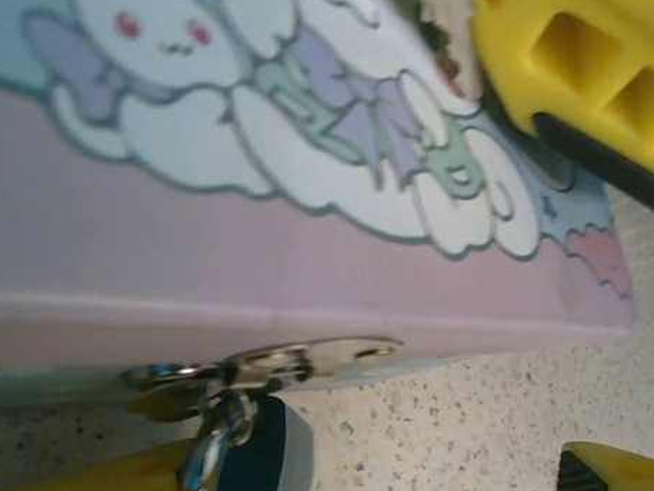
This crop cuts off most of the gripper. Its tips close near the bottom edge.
How would the gripper need to translate, in its own coordinates, for its tips to touch the tin at <209, 253>? Use millimetres.
13 millimetres to the left, 55 millimetres up, 31 millimetres back.
